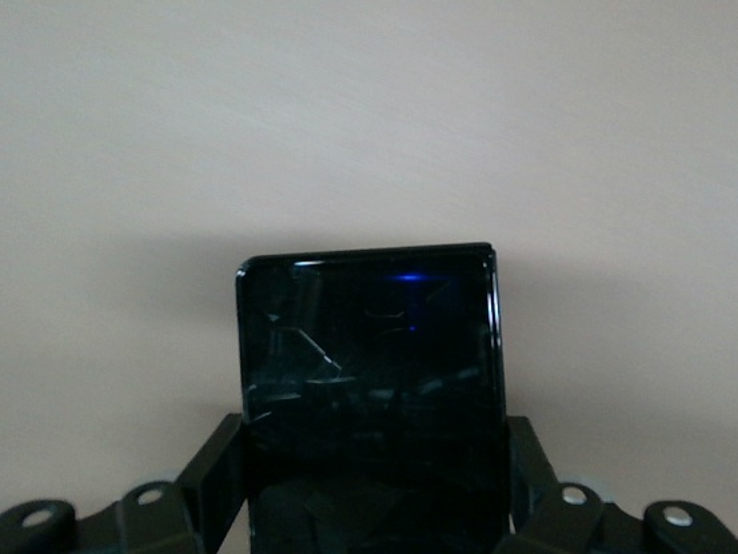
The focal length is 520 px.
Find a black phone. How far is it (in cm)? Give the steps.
Pixel: (371, 363)
Endpoints: (243, 412), (502, 397)
Size in the image = √((502 - 243)² + (412 - 397)²) = 259 px
True size ≈ 6.7 cm
Distance = focal length · true size / size in the image = 520 · 6.7 / 259 = 13.5 cm
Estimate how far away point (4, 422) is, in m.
0.195
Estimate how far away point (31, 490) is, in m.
0.198
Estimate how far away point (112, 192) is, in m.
0.190
